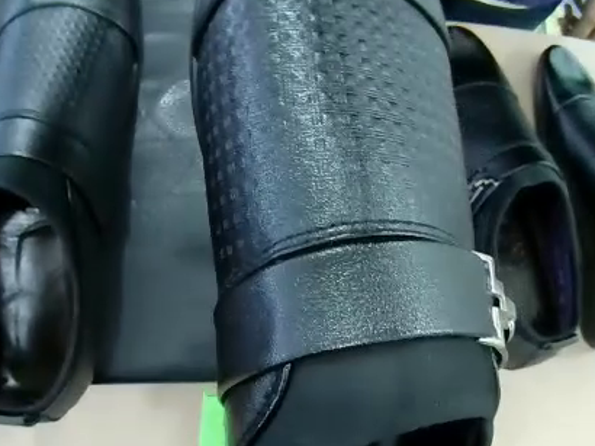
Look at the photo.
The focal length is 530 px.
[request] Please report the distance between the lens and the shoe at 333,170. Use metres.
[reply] About 0.108 m
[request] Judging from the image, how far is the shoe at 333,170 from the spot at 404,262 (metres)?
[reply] About 0.023 m
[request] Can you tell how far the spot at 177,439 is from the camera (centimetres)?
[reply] About 34.2 cm
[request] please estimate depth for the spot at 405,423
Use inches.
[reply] About 3.6 in
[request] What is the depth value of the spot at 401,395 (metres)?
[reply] About 0.093 m
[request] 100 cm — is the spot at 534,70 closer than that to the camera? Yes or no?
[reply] Yes
